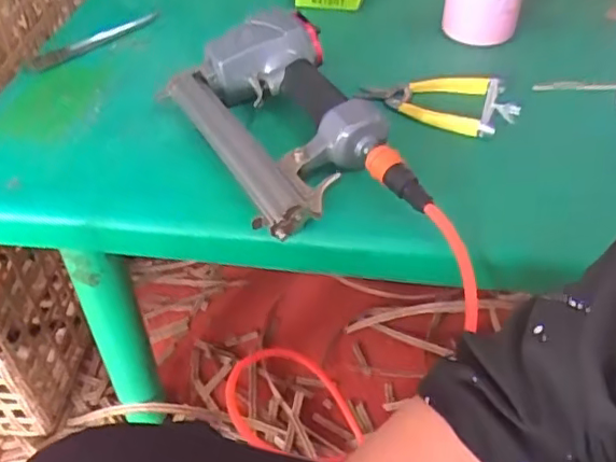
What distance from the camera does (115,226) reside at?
1.642ft

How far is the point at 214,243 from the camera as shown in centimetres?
49.8

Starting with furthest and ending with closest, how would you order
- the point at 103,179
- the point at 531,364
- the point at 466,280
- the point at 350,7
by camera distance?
the point at 350,7
the point at 103,179
the point at 466,280
the point at 531,364

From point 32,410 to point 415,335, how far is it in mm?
541

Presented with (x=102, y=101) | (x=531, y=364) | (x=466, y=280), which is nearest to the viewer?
(x=531, y=364)

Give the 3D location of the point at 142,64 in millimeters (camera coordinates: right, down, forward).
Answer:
(-171, -173, 650)

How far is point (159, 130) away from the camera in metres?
0.56

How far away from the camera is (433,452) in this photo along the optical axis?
10.45 inches

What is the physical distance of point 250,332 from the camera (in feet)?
3.33

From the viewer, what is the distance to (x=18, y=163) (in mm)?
548

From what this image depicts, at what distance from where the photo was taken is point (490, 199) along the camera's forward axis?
0.55 metres

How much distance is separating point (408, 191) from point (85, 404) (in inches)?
25.11

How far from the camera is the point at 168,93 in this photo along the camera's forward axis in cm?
57.9

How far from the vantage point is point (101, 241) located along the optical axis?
1.680ft

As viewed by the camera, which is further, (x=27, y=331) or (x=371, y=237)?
(x=27, y=331)

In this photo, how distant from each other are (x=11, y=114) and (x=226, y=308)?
50.2 centimetres

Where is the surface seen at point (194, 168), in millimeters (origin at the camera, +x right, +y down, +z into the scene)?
(-93, -51, 513)

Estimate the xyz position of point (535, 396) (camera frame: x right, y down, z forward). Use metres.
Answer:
(0.086, 0.063, 0.242)

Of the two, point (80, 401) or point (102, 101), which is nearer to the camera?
point (102, 101)

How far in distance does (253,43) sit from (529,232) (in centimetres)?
30.1

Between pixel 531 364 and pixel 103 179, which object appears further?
pixel 103 179

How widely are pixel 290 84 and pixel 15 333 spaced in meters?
0.48

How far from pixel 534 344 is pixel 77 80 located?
1.736ft
